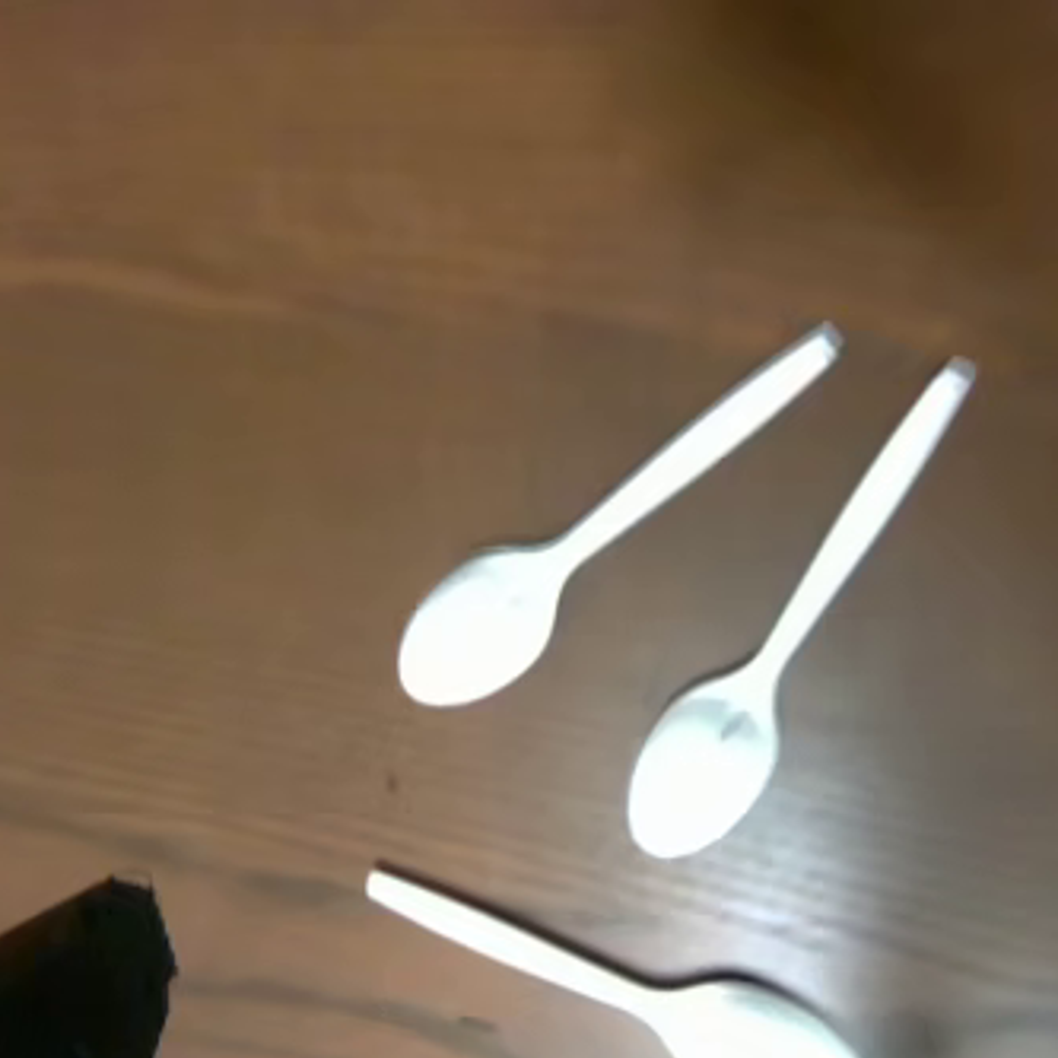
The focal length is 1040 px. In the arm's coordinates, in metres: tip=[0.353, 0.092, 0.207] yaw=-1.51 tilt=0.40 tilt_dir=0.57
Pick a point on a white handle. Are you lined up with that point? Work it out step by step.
White handle: pixel (770, 386)
Spot straight below the gripper: (771, 609)
Offset right in the picture ≈ -0.002 m
Offset up in the picture ≈ 0.065 m
Picture right, in the arm's axes = (cos(yaw), sin(yaw)) = (cos(-1.51), sin(-1.51)) = (0.061, -0.998)
Picture up, in the arm's axes = (-sin(yaw), cos(yaw)) = (0.998, 0.061)
Move = offset right · picture right + offset up · picture up = -0.002 · (0.061, -0.998) + 0.065 · (0.998, 0.061) = (0.065, 0.006) m
Goal = tip + move = (0.353, 0.092) + (0.065, 0.006) = (0.418, 0.098) m
Distance to move = √(0.065² + 0.006²) = 0.065 m
Lined up (within 0.02 m)? 0.065 ≥ 0.02, so no
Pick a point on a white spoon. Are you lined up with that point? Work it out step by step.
White spoon: pixel (716, 741)
Spot straight below the gripper: (771, 609)
Offset right in the picture ≈ -0.016 m
Offset up in the picture ≈ -0.041 m
Picture right, in the arm's axes = (cos(yaw), sin(yaw)) = (cos(-1.51), sin(-1.51)) = (0.061, -0.998)
Picture up, in the arm's axes = (-sin(yaw), cos(yaw)) = (0.998, 0.061)
Move = offset right · picture right + offset up · picture up = -0.016 · (0.061, -0.998) + (-0.041) · (0.998, 0.061) = (-0.042, 0.013) m
Goal = tip + move = (0.353, 0.092) + (-0.042, 0.013) = (0.311, 0.105) m
Distance to move = √((-0.042)² + 0.013²) = 0.044 m
Lined up (within 0.02 m)? 0.044 ≥ 0.02, so no
